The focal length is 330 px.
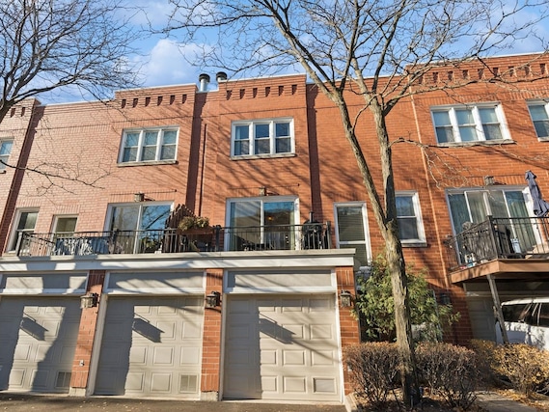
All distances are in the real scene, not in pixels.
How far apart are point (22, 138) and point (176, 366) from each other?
11701mm

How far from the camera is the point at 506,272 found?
8.44m

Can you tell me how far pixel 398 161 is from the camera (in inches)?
470

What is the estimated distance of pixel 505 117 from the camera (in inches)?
482

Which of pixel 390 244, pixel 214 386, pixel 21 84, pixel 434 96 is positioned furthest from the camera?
pixel 434 96

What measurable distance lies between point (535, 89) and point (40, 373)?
1854cm

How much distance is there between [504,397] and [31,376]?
11.8 meters

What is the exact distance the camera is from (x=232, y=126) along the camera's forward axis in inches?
515

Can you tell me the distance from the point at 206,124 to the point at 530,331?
11.8 m

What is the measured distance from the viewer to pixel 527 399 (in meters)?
6.67

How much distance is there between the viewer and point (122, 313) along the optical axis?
9533 millimetres

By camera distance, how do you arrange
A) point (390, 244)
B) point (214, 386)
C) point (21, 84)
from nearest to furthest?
point (390, 244), point (214, 386), point (21, 84)

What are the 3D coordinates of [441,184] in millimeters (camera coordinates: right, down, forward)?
(5508, -702, 11279)

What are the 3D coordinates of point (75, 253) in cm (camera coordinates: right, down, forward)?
(-669, 159, 1103)

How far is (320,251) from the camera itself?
906cm

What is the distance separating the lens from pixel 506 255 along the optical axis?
28.0ft

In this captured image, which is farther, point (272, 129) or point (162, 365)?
point (272, 129)

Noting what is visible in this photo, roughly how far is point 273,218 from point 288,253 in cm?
263

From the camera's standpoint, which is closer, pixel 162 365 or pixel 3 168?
pixel 162 365

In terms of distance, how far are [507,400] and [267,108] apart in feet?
36.3

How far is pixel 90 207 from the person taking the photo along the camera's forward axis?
12318mm

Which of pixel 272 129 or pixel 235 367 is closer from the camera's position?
pixel 235 367

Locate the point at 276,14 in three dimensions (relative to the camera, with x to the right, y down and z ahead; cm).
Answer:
(5, -499, 875)
